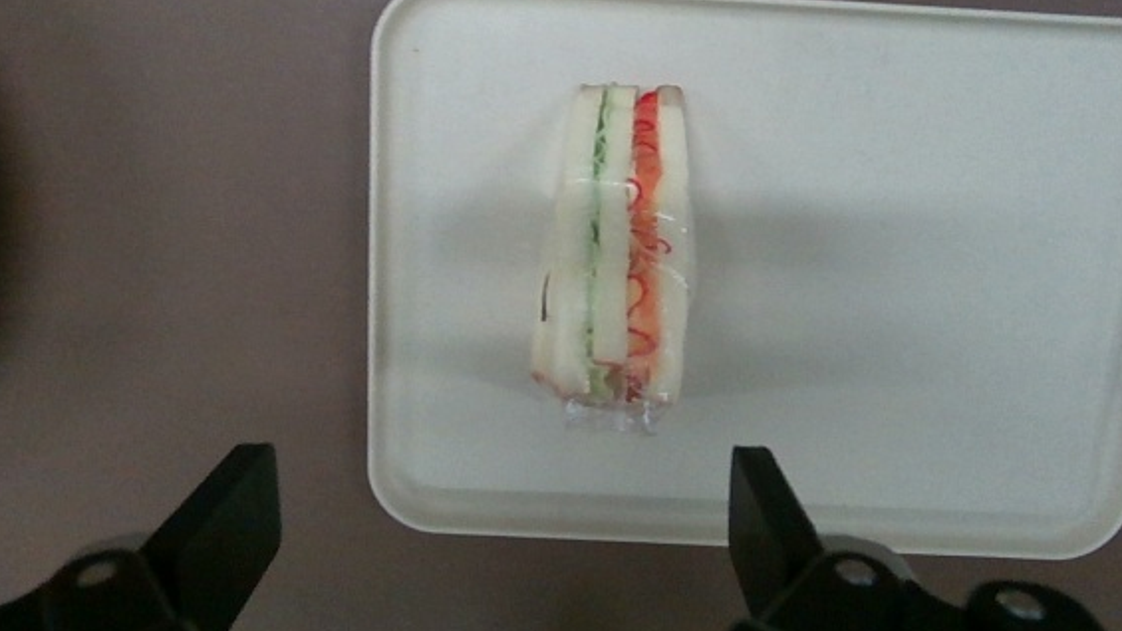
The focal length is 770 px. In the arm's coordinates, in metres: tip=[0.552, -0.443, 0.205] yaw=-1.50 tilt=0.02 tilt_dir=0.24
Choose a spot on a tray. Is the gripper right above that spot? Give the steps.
Tray: at (920, 318)
Spot straight below the gripper: (540, 257)
Gap right in the picture ~ 0.181 m
Gap up in the picture ~ -0.032 m
Picture right, in the arm's axes = (cos(yaw), sin(yaw)) = (cos(-1.50), sin(-1.50)) = (0.071, -0.997)
Picture up, in the arm's axes = (-sin(yaw), cos(yaw)) = (0.997, 0.071)
Move = gap right * picture right + gap up * picture up = 0.181 * (0.071, -0.997) + (-0.032) * (0.997, 0.071) = (-0.019, -0.183) m
Goal = tip + move = (0.552, -0.443) + (-0.019, -0.183) = (0.533, -0.626) m
Length of the move = sqrt((-0.019)**2 + (-0.183)**2) = 0.184 m
Lined up (within 0.02 m)? 0.184 >= 0.02, so no
